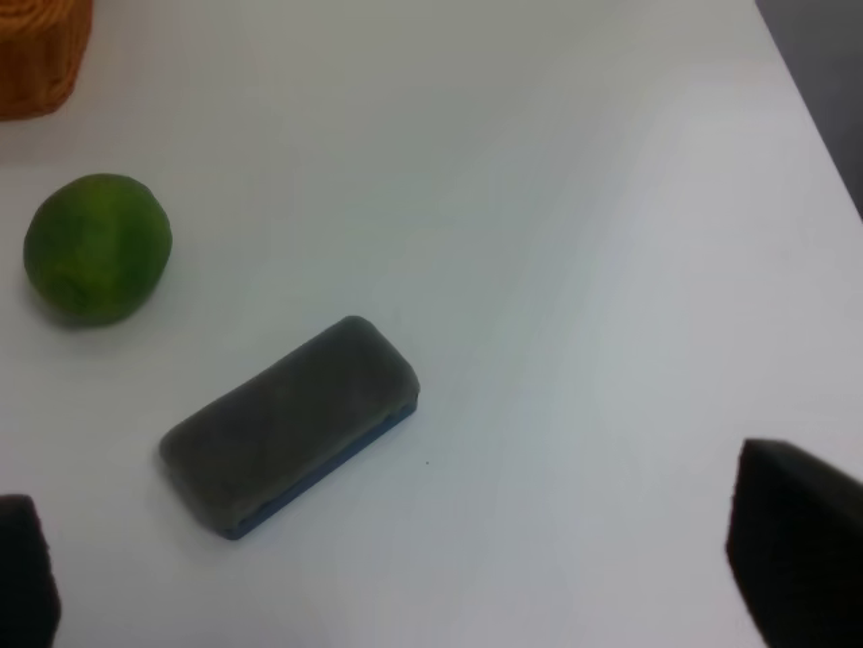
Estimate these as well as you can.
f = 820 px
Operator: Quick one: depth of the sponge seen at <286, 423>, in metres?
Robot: I'd say 0.293 metres.
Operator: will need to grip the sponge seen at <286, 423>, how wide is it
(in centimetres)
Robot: My estimate is 4.5 centimetres.
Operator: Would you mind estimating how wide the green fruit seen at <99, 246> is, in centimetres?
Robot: Best guess: 5.6 centimetres.
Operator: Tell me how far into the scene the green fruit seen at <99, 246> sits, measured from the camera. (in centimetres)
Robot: 30.4 centimetres, roughly.
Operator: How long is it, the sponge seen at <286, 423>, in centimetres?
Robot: About 9.4 centimetres, I think.
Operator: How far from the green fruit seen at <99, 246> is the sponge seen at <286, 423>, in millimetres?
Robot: About 96 millimetres apart.
